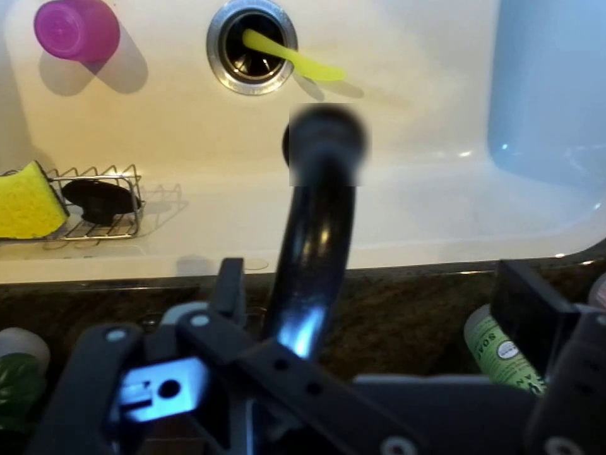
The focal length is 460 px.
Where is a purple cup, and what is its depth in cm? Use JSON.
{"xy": [76, 29], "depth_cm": 48.3}
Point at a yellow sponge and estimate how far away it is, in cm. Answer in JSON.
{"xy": [2, 205], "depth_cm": 47.8}
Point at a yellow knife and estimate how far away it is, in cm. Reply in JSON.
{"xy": [308, 62], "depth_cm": 56.2}
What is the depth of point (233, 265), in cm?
15.0
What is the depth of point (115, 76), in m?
0.586
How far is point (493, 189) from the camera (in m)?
0.549
